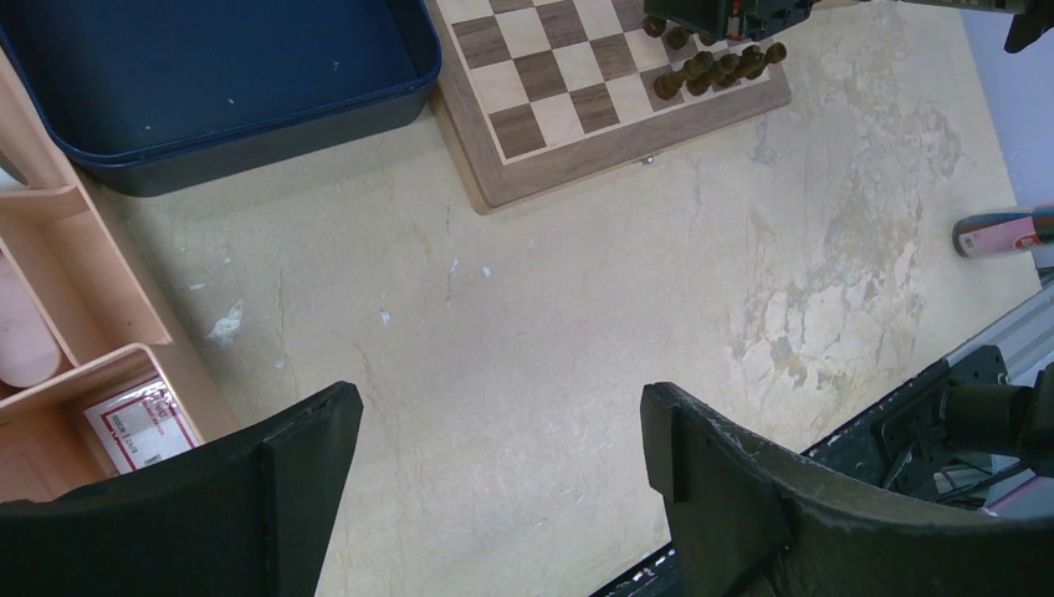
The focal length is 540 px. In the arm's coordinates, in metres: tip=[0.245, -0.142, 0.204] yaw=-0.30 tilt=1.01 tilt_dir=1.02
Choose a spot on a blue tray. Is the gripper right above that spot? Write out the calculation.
Blue tray: at (192, 90)
Spot straight below the gripper: (401, 383)
Offset right in the image ~ -0.122 m
Offset up in the image ~ 0.160 m
Image right, in the arm's axes = (cos(yaw), sin(yaw)) = (cos(-0.30), sin(-0.30)) = (0.955, -0.296)
Image up, in the arm's axes = (-sin(yaw), cos(yaw)) = (0.296, 0.955)
Move = offset right * image right + offset up * image up = -0.122 * (0.955, -0.296) + 0.160 * (0.296, 0.955) = (-0.069, 0.189) m
Target = tip + move = (0.245, -0.142) + (-0.069, 0.189) = (0.176, 0.047) m
Length of the move = sqrt((-0.069)**2 + 0.189**2) = 0.201 m
Lined up (within 0.02 m)? 0.201 >= 0.02, so no
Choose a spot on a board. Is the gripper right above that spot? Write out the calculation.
Board: at (551, 108)
Spot straight below the gripper: (401, 383)
Offset right in the image ~ 0.085 m
Offset up in the image ~ 0.179 m
Image right, in the arm's axes = (cos(yaw), sin(yaw)) = (cos(-0.30), sin(-0.30)) = (0.955, -0.296)
Image up, in the arm's axes = (-sin(yaw), cos(yaw)) = (0.296, 0.955)
Move = offset right * image right + offset up * image up = 0.085 * (0.955, -0.296) + 0.179 * (0.296, 0.955) = (0.134, 0.146) m
Target = tip + move = (0.245, -0.142) + (0.134, 0.146) = (0.379, 0.004) m
Length of the move = sqrt(0.134**2 + 0.146**2) = 0.198 m
Lined up (within 0.02 m)? 0.198 >= 0.02, so no
